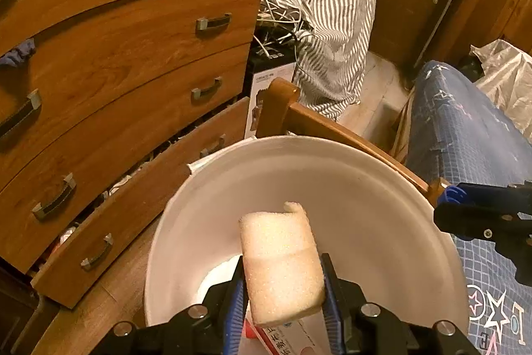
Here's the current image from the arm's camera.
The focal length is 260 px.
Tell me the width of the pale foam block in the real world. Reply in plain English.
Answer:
3.3 centimetres
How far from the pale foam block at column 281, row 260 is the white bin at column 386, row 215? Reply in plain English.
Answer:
roughly 15.6 centimetres
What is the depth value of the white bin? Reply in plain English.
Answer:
Roughly 23.0 centimetres.
